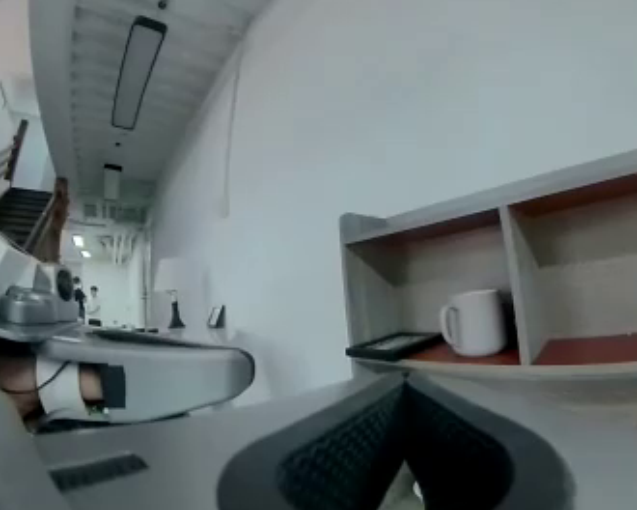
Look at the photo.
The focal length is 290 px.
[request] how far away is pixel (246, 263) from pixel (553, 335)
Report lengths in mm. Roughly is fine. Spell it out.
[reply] One thousand one hundred twenty-eight millimetres
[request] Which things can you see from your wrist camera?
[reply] I can see a shelf, a mug, a dark-framed flat object, a lamp, ceiling lights, a staircase and part of a gripper.
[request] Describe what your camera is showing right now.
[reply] A gripper is in front of a shelf unit holding a white mug and a flat dark-framed object, with a white wall behind and a long room with a staircase and people in the distance to the left.
